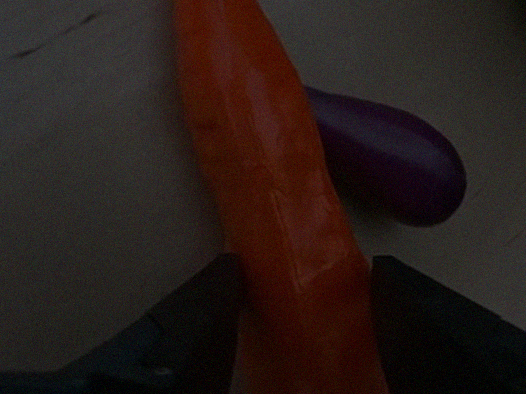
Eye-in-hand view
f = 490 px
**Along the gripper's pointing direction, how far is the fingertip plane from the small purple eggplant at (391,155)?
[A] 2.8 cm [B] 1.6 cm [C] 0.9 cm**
A

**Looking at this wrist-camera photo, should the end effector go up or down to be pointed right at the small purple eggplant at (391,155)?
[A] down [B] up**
B

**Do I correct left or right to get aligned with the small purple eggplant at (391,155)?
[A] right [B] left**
A

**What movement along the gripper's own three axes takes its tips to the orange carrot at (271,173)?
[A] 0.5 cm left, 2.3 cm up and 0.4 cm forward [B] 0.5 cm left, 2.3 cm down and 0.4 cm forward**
A

